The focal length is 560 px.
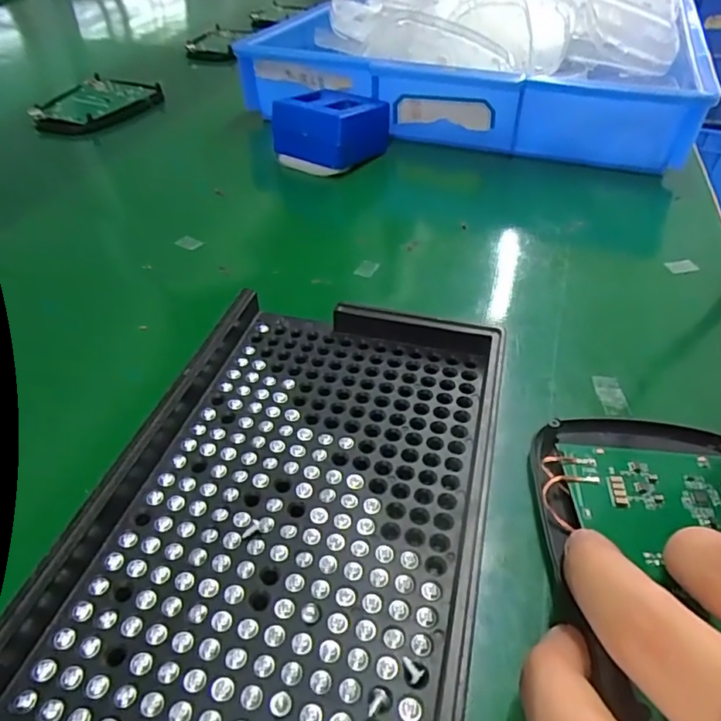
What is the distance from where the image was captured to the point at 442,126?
346 mm

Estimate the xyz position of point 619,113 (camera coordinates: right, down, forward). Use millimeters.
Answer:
(140, -134, 301)

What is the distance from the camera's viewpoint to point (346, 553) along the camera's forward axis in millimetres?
130

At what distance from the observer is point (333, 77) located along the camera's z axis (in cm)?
34.6

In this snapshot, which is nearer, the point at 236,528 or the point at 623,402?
the point at 236,528

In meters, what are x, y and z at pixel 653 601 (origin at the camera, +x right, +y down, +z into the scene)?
(0.054, 0.044, 0.102)

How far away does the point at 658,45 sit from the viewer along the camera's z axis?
1.262ft

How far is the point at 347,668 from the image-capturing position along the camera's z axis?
4.39 inches

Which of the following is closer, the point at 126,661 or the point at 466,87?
the point at 126,661

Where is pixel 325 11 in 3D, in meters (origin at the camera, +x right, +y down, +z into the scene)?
(-0.028, -0.275, 0.439)

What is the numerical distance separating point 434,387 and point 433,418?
0.043 feet

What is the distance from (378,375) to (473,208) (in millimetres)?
231

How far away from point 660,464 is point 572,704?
85 millimetres

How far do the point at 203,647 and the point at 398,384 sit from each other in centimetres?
8.9

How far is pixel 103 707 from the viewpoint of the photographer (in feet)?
0.35

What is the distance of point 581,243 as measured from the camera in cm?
26.4

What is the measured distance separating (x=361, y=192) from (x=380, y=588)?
12.13 inches

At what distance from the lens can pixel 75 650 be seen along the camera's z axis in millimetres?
114

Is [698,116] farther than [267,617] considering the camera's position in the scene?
Yes

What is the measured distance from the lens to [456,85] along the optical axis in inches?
12.32

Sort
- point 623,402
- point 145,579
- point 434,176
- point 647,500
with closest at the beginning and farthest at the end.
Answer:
point 145,579 < point 647,500 < point 623,402 < point 434,176

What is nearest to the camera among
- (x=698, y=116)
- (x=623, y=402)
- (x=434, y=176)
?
(x=623, y=402)

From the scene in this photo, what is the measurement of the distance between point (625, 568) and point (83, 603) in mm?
115
